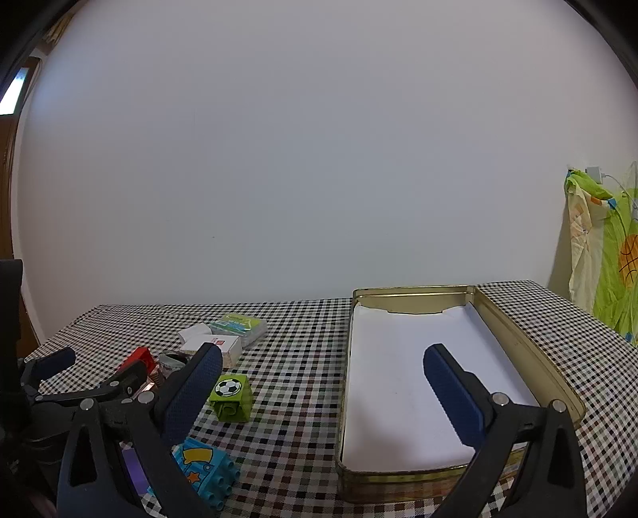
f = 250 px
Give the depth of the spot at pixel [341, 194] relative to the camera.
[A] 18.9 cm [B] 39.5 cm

B

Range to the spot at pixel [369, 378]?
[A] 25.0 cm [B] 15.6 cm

A

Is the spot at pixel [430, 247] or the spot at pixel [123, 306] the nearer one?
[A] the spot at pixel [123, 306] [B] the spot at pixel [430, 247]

B

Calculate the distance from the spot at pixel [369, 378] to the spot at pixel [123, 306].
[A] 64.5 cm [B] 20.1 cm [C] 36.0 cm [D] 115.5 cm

A

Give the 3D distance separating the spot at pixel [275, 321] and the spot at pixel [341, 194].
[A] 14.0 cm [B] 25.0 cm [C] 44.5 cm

B

